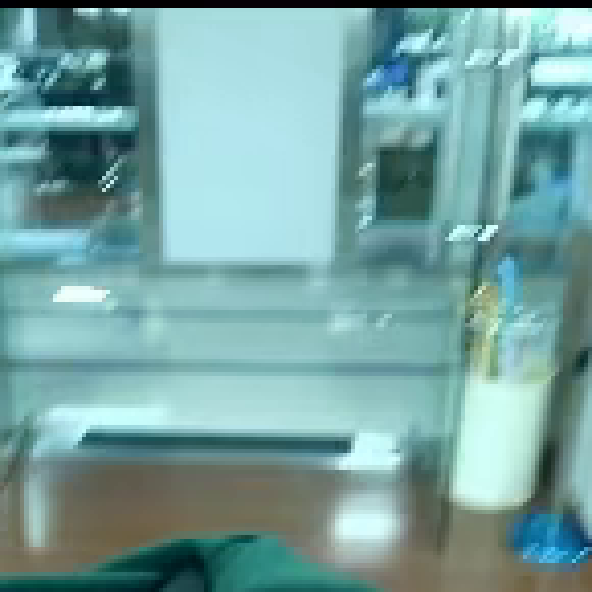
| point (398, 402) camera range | 5.1 ft. |
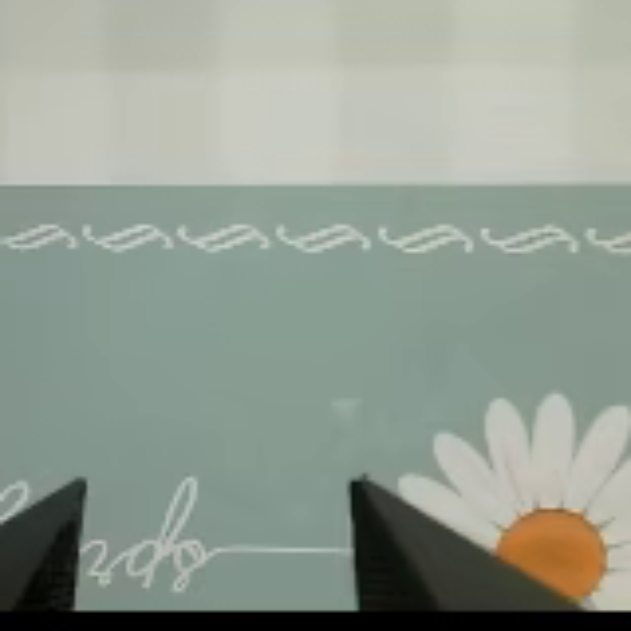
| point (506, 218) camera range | 1.1 ft. |
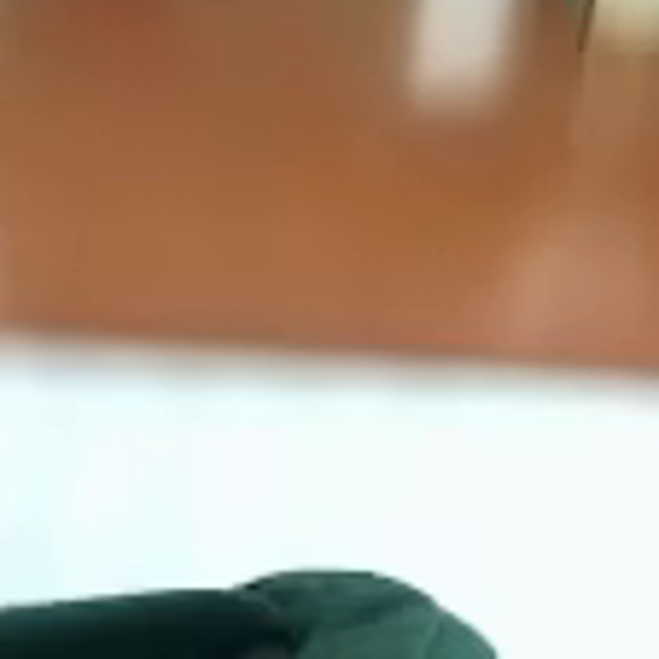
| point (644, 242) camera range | 3.2 ft. |
